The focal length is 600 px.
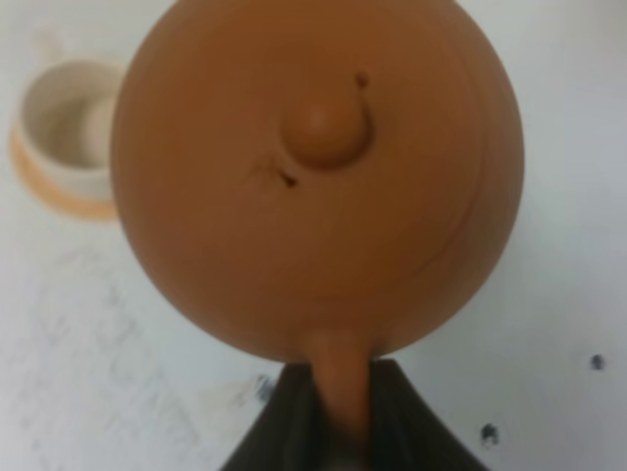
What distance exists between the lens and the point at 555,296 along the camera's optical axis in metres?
0.313

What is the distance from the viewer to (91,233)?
0.898 feet

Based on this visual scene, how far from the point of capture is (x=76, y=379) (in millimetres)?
259

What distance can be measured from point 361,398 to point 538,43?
31.4cm

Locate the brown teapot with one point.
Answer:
(319, 178)

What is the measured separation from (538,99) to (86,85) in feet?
0.806

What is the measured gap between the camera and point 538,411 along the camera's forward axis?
11.45 inches

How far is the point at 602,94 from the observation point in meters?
0.359

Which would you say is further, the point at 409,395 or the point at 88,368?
the point at 88,368

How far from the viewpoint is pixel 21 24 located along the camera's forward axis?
29.1 cm

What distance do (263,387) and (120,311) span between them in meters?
0.072

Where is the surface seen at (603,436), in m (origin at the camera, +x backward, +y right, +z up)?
(-0.298, 0.143, -0.098)

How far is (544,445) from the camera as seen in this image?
0.292 metres

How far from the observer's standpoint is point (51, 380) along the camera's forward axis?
0.257 m

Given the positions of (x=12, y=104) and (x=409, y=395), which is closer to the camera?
(x=409, y=395)

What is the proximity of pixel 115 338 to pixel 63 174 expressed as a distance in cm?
7.4

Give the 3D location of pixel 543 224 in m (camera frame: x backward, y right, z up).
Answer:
(-0.328, 0.124, 0.007)
